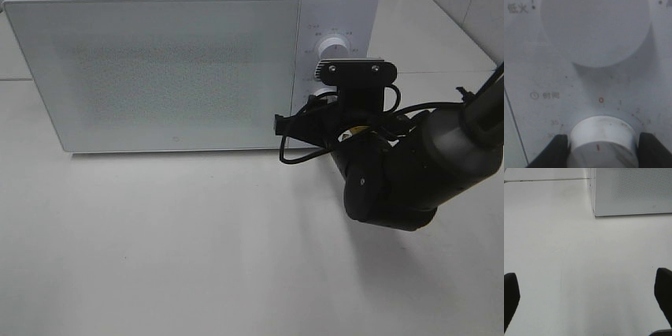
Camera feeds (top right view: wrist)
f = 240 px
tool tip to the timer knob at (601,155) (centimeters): 0.9
